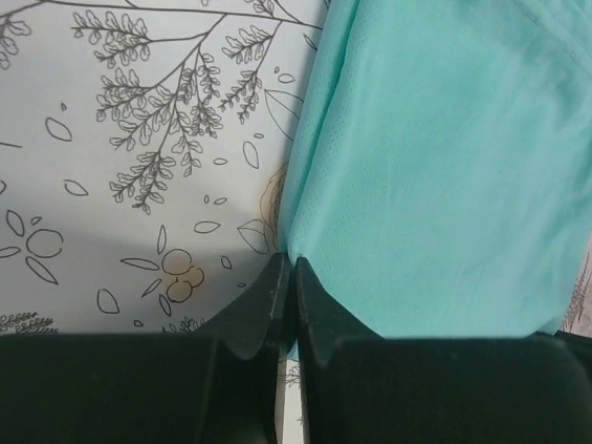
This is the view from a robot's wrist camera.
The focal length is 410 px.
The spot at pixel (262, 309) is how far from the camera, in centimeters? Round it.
9

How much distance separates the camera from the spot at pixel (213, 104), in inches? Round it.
5

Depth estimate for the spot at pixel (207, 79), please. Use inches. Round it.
5

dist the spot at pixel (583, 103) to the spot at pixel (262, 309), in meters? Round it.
0.25

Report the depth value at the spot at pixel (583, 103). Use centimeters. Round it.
24

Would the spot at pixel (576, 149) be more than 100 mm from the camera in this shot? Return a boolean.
True

